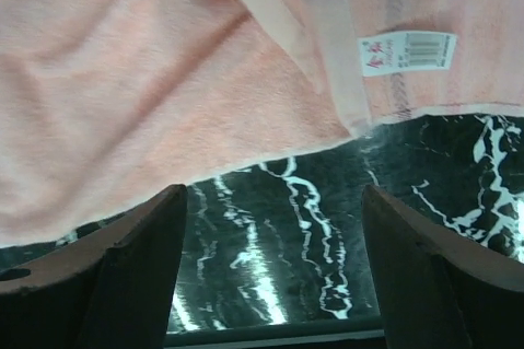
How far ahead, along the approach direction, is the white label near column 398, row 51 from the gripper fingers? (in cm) 9.1 centimetres
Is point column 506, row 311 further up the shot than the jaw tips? no
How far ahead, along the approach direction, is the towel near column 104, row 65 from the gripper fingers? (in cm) 12.2 centimetres
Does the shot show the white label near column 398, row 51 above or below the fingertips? above
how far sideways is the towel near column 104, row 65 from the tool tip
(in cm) left by 10.4 centimetres
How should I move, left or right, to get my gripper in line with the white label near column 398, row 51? right
